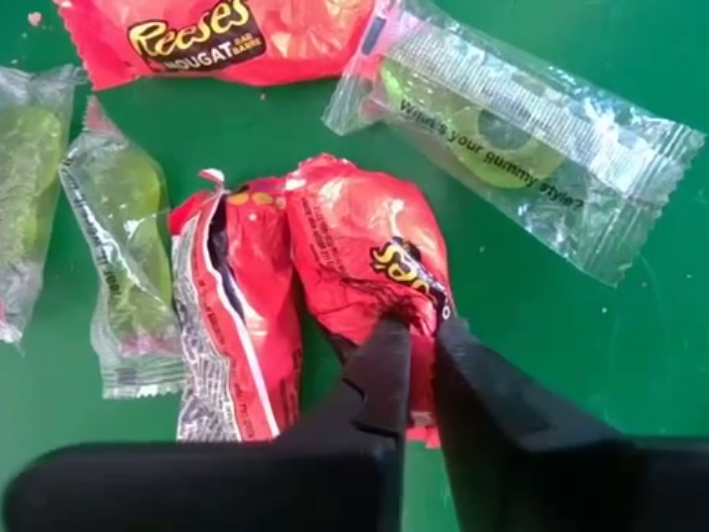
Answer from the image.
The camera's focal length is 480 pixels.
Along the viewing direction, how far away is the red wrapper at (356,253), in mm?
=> 102 mm.
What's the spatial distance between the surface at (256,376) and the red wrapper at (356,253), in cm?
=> 3.6 cm.
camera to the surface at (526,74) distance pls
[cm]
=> 10.5 cm.
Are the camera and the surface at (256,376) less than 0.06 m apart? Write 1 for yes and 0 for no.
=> 0
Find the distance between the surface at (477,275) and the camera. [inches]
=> 4.4 in.
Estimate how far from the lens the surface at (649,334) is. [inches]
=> 4.1 in.
